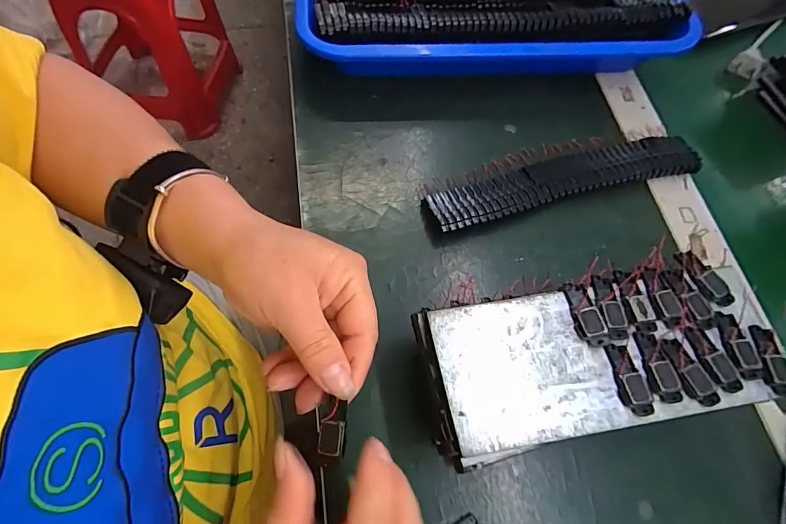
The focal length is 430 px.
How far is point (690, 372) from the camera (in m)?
0.24
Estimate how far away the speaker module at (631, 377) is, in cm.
23.7
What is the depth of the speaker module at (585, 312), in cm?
25.2
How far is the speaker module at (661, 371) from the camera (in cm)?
24.0
